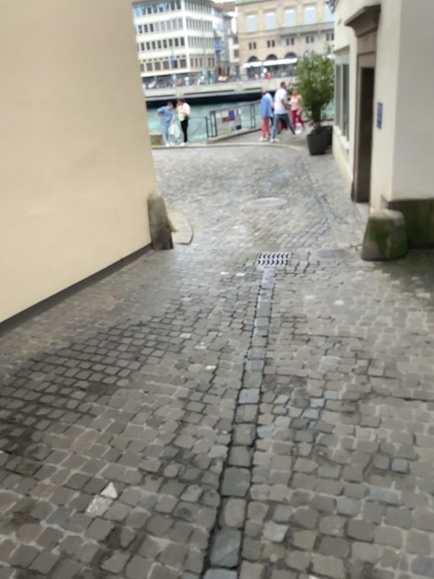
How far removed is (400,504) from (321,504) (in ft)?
1.03

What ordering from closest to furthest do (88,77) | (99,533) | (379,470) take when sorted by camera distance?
(99,533)
(379,470)
(88,77)

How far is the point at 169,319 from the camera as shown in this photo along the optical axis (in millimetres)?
3947

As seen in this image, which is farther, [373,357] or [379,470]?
[373,357]

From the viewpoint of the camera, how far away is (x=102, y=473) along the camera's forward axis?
225 centimetres

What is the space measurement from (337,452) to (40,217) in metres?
3.10

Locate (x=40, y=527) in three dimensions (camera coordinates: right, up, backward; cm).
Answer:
(-72, -101, -196)

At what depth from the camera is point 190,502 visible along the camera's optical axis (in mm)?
2064

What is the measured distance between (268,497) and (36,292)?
9.46 ft

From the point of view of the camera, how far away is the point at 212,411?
106 inches

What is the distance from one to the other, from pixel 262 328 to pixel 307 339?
0.39 meters

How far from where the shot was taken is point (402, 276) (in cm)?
443

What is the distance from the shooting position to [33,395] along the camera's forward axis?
2.92m

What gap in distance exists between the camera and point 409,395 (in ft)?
8.68

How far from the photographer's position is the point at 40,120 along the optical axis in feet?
13.2

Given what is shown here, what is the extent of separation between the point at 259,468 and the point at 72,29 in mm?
4115

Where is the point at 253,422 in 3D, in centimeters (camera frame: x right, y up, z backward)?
(20, -76, -257)

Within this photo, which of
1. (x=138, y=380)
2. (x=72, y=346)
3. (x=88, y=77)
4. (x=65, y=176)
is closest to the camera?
(x=138, y=380)

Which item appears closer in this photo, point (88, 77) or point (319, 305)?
point (319, 305)

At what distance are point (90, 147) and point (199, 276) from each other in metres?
1.68

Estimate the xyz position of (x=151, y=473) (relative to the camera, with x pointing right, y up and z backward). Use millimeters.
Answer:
(-304, -893, -2238)

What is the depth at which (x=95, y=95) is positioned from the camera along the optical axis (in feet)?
15.7

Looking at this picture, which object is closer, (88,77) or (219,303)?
(219,303)
